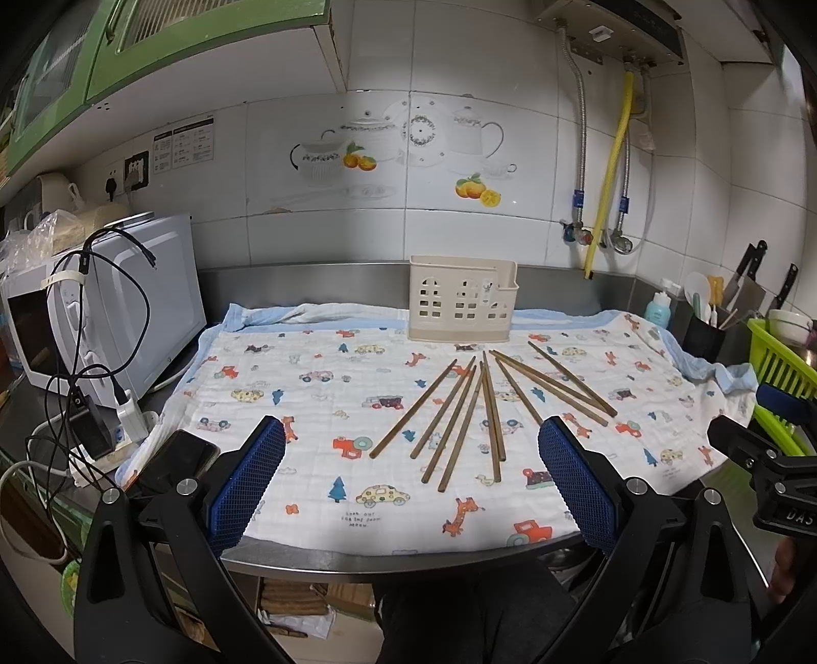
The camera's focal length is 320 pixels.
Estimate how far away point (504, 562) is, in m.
0.222
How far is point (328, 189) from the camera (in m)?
0.561
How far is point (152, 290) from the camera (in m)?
0.374
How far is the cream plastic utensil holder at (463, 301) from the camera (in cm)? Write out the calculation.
Physical span ≈ 19.0 cm
Edge pixels: (409, 297), (515, 302)
Span in the image = √((515 - 409)² + (302 - 297)²) = 106 px
Depth = focal length × physical span / span in the image = 320 × 19.0 / 106 = 57.4 cm
